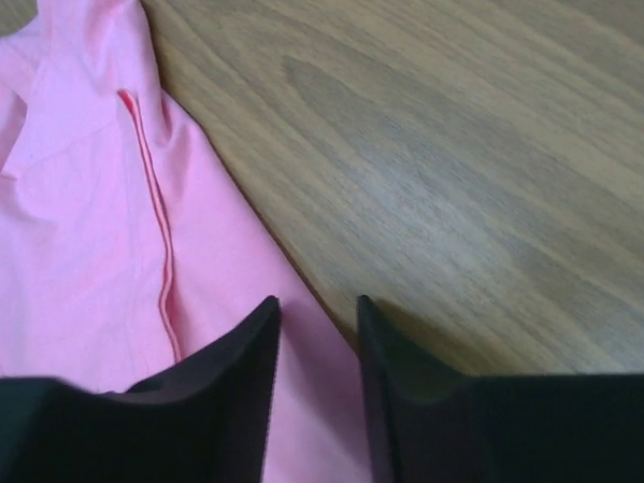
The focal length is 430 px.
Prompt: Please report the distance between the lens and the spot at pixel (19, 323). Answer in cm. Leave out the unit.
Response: 22.2

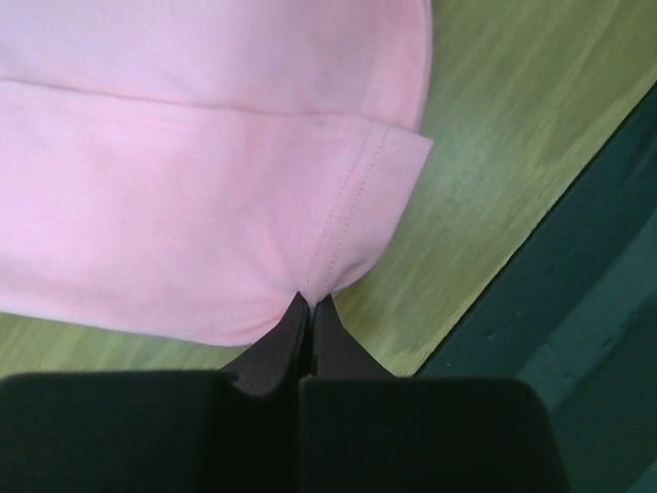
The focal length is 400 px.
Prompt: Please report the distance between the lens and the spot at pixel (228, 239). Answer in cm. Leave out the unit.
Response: 17.5

